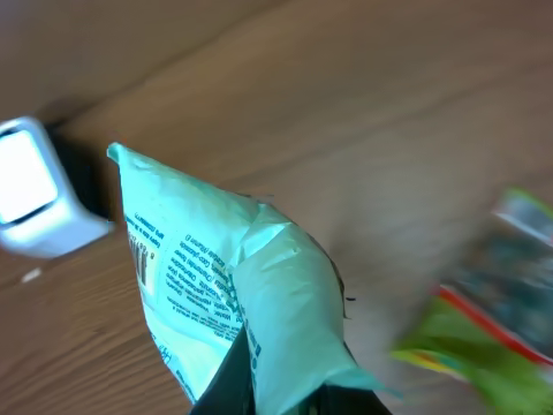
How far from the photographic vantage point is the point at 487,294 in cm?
25.8

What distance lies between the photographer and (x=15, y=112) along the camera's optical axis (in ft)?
1.686

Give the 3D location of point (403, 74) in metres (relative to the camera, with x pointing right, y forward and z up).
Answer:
(0.113, 0.326, 0.118)

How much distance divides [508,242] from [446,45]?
0.575ft

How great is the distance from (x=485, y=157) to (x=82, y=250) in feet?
1.375

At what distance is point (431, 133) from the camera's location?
1.011 ft

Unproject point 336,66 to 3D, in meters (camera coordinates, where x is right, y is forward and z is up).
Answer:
(0.058, 0.351, 0.134)

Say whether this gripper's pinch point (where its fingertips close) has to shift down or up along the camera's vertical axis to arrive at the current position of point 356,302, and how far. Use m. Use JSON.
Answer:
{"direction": "down", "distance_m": 0.044}

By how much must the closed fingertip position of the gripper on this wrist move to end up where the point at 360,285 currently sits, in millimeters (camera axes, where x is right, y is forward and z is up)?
(67, 214, -30)

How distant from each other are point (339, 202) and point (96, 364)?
0.993 ft

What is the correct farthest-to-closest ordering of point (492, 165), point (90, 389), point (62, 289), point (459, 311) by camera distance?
point (62, 289)
point (90, 389)
point (492, 165)
point (459, 311)

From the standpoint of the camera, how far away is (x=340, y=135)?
33.8 centimetres

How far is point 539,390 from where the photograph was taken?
228 millimetres

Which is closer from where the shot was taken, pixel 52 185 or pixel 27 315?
pixel 52 185

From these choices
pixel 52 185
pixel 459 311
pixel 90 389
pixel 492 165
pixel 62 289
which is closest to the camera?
pixel 459 311

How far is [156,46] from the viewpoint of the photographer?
1.435 feet

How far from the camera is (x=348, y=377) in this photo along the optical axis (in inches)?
2.55

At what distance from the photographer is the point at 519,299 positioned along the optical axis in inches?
9.75

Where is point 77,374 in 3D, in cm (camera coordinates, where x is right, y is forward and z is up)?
(-21.0, 40.0, -17.6)

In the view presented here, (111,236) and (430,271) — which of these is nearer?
(430,271)

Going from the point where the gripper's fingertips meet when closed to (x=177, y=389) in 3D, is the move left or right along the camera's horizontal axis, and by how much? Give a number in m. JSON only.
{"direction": "left", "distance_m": 0.095}

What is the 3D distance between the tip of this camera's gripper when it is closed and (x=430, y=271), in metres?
0.228

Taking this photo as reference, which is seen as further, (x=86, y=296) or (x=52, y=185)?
(x=86, y=296)

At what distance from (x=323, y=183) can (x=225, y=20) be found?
0.219m

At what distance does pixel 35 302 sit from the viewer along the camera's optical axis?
0.441 meters

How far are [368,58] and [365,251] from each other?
0.583 feet

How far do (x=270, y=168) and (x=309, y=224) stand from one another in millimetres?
67
